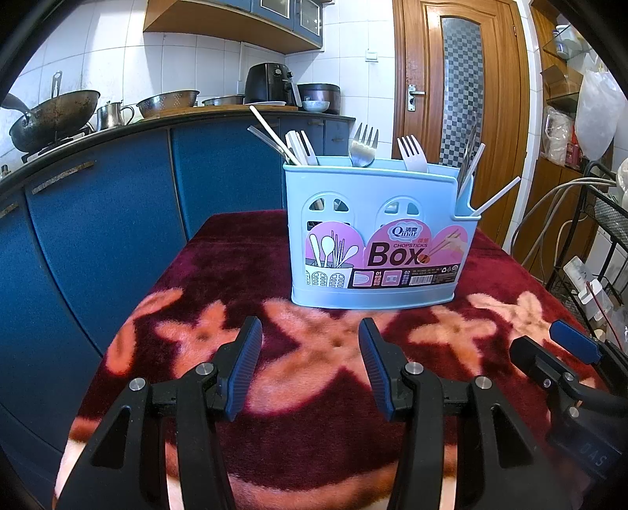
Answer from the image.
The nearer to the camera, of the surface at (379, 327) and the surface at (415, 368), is the surface at (415, 368).
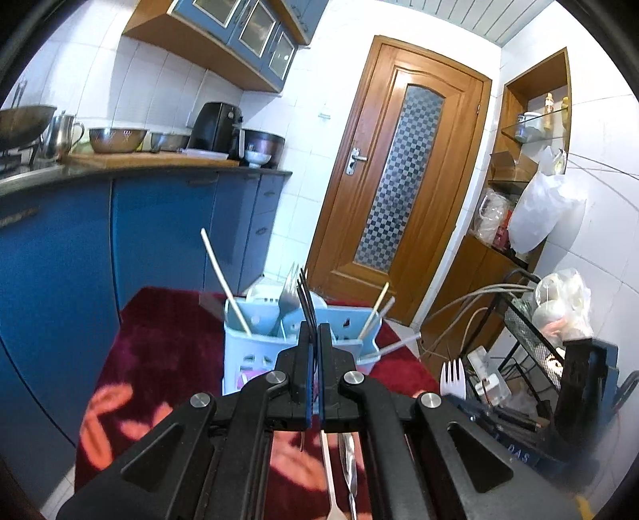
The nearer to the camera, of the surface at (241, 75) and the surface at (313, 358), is the surface at (313, 358).
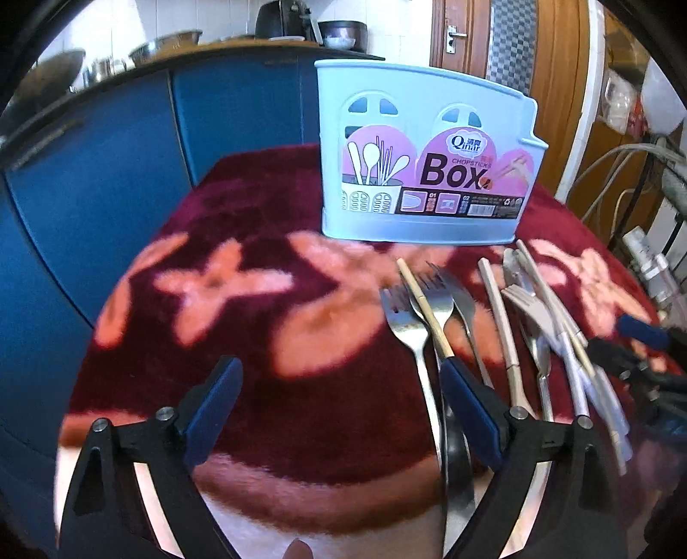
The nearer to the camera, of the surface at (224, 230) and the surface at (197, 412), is the surface at (197, 412).
